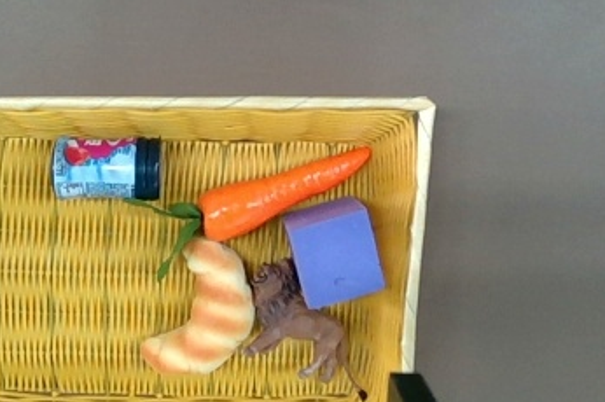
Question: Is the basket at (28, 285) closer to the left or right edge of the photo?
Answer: Left.

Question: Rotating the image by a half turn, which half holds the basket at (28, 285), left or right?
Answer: Right.

